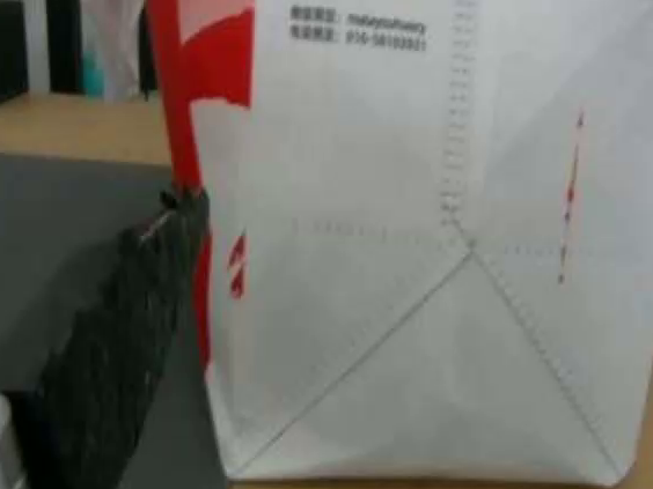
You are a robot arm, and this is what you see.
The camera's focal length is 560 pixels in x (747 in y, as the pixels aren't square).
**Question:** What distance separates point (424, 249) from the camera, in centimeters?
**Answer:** About 23.9 centimeters

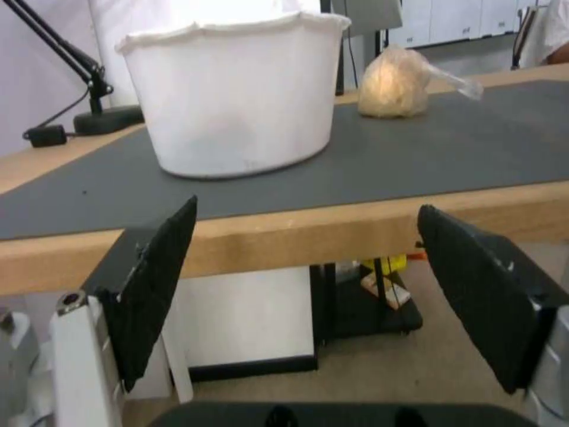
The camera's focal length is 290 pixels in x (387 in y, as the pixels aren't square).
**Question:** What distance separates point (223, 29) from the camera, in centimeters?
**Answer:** About 20.0 centimeters

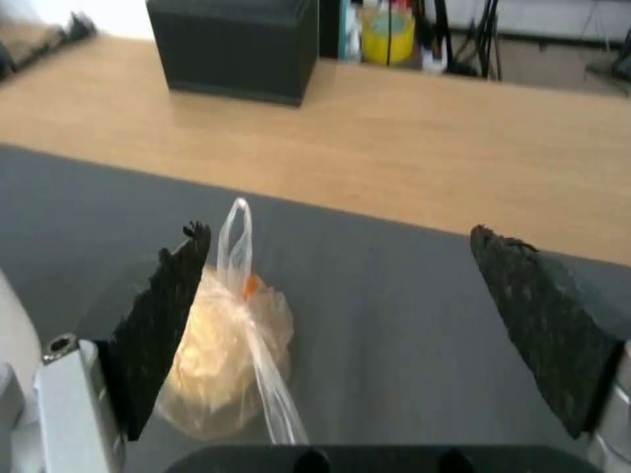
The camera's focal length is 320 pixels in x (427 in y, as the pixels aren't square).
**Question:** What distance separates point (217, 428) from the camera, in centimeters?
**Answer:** About 23.0 centimeters

